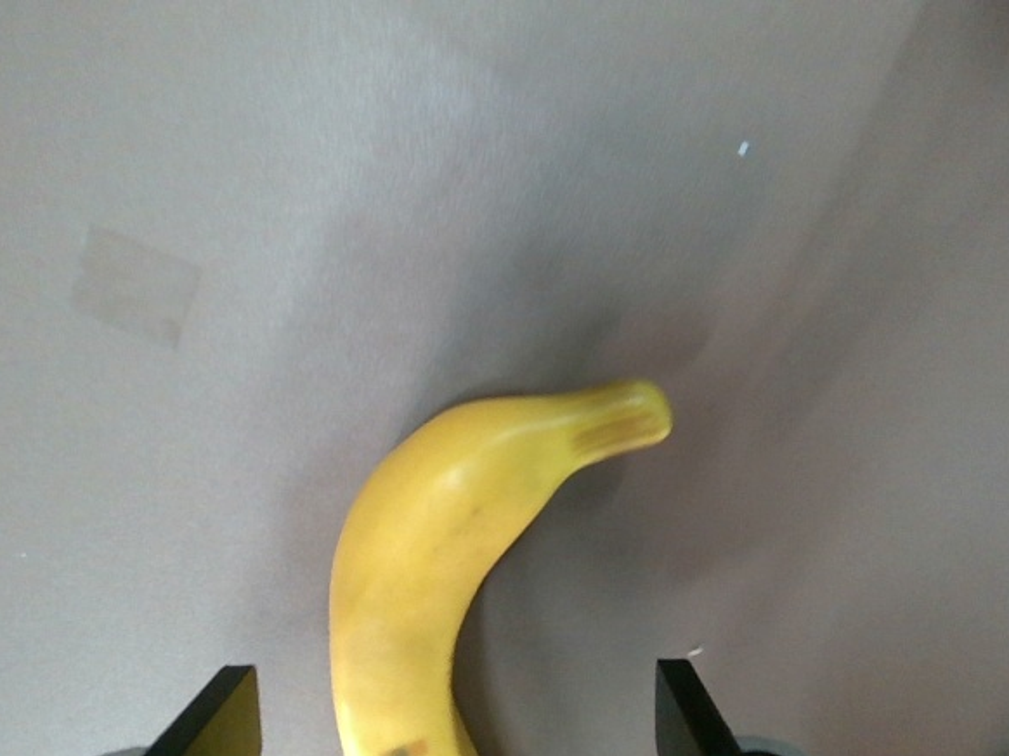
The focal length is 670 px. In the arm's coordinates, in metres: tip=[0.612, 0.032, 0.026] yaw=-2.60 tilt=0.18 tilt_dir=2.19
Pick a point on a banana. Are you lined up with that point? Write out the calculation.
Banana: pixel (437, 592)
Spot straight below the gripper: (461, 664)
Error right in the picture: about -0.004 m
Error up in the picture: about 0.024 m
Picture right, in the arm's axes = (cos(yaw), sin(yaw)) = (cos(-2.60), sin(-2.60)) = (-0.857, -0.516)
Picture up, in the arm's axes = (-sin(yaw), cos(yaw)) = (0.516, -0.857)
Move = error right * picture right + error up * picture up = -0.004 * (-0.857, -0.516) + 0.024 * (0.516, -0.857) = (0.016, -0.019) m
Goal = tip + move = (0.612, 0.032) + (0.016, -0.019) = (0.628, 0.013) m
Distance to move = sqrt(0.016^2 + (-0.019)^2) = 0.025 m
Lined up (within 0.02 m)? 0.025 >= 0.02, so no
